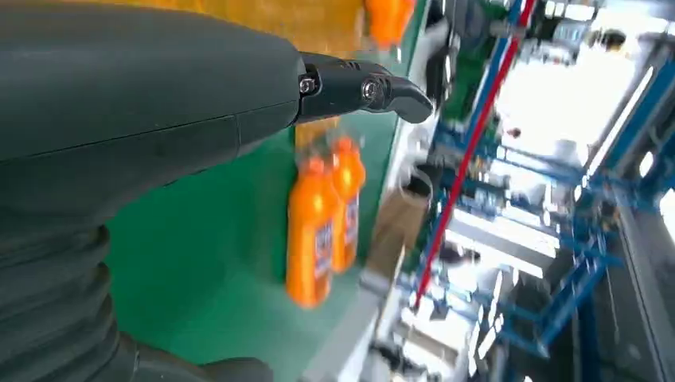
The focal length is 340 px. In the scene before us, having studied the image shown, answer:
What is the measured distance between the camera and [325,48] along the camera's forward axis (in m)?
0.441
